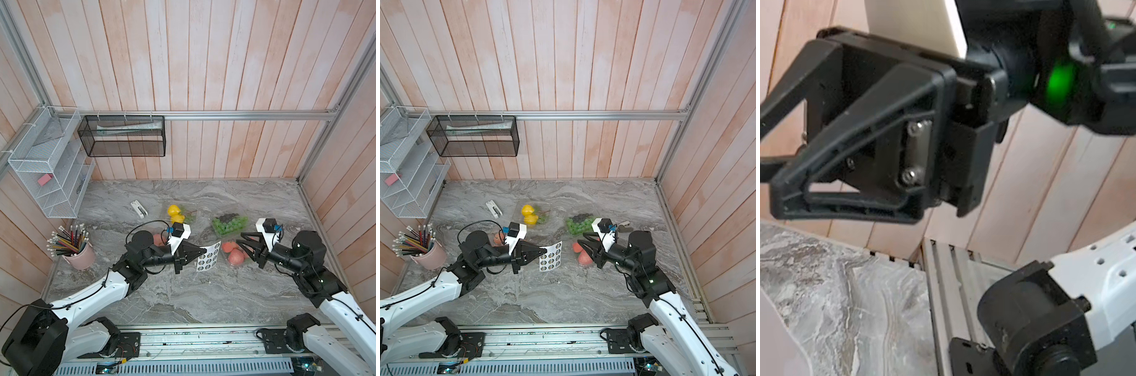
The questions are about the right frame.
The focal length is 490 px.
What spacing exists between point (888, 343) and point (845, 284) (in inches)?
3.65

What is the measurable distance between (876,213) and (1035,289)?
26.9 centimetres

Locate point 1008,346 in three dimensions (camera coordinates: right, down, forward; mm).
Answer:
(44, 121, 417)

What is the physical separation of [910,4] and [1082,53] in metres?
0.130

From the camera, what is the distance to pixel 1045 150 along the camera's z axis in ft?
2.383

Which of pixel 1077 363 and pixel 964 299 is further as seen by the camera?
pixel 964 299

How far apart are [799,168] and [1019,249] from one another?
641 mm

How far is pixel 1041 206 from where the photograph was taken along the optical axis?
757mm

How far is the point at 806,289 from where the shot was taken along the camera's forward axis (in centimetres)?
53.5

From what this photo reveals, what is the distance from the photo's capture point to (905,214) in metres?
0.208

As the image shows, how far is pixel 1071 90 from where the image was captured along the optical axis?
31.1cm

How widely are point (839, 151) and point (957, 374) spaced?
0.388 m

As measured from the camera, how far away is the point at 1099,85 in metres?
0.301

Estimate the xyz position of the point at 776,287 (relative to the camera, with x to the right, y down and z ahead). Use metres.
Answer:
(-0.193, 0.107, 0.517)

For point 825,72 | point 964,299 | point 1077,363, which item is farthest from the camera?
point 964,299

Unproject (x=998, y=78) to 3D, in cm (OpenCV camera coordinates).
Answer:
(1.7, -4.0, 20.4)

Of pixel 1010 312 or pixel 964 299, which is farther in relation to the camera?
pixel 964 299

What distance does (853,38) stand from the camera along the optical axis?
21.9cm

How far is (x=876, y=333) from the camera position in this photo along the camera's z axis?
0.520m

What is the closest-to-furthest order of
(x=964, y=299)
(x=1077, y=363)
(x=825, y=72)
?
(x=825, y=72), (x=1077, y=363), (x=964, y=299)

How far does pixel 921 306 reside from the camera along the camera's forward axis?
59.4 centimetres

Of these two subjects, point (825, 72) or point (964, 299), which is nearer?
point (825, 72)

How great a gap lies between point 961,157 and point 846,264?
433mm
